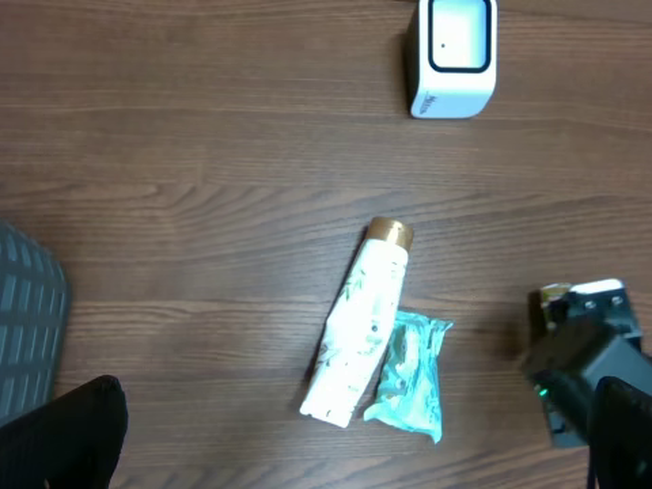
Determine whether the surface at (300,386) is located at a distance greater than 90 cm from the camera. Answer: nope
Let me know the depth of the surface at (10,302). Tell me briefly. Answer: About 31.9 cm.
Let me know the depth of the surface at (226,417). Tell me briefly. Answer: Depth: 43.7 cm.
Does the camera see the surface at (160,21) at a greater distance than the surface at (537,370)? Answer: yep
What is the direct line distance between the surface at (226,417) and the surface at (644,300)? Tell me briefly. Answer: Roughly 49.6 cm in a straight line.
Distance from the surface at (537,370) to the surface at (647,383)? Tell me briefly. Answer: Best guess: 5.9 cm.
